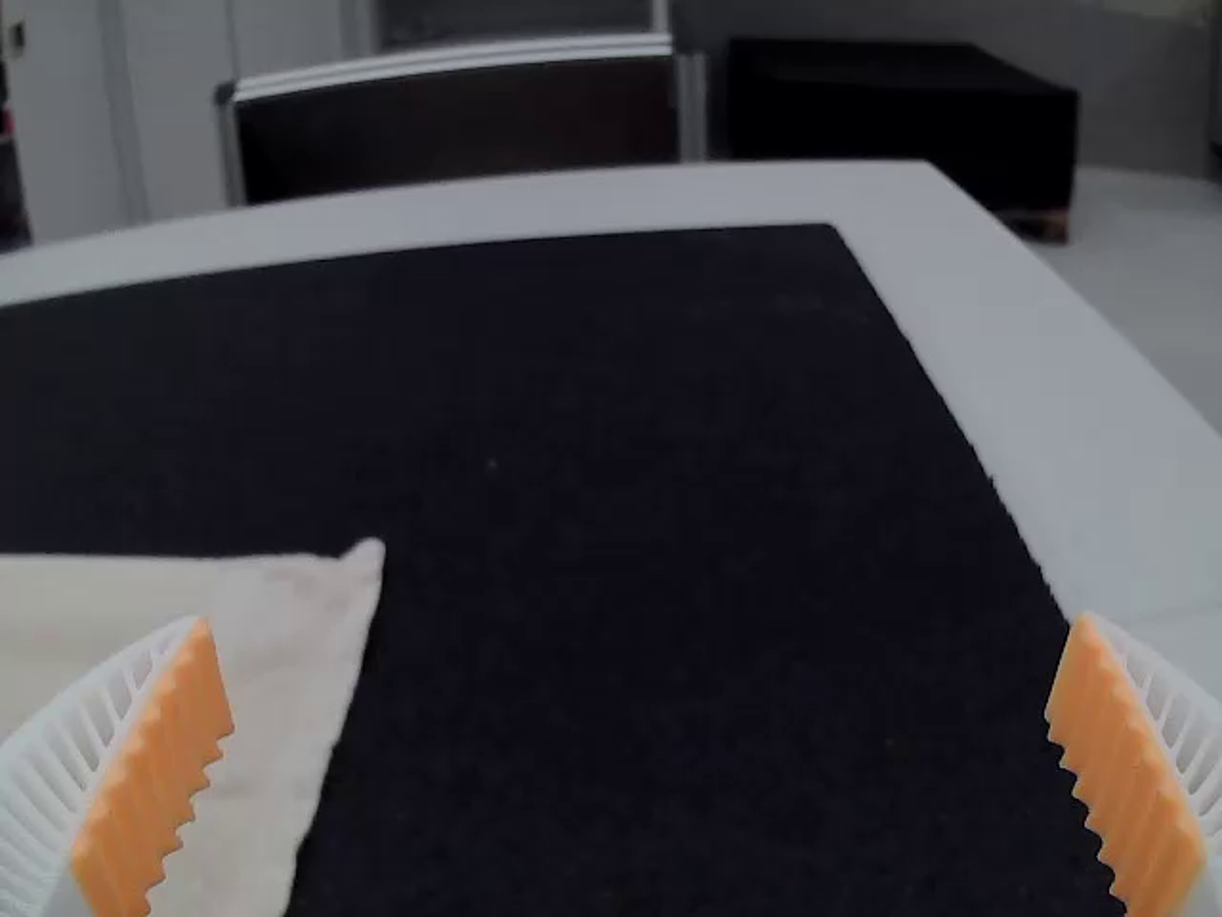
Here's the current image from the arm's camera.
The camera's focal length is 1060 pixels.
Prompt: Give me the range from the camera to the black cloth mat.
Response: 43.8 cm

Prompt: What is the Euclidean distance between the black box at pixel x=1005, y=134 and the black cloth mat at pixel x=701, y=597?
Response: 297.2 cm

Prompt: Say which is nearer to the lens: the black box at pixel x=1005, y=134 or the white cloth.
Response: The white cloth

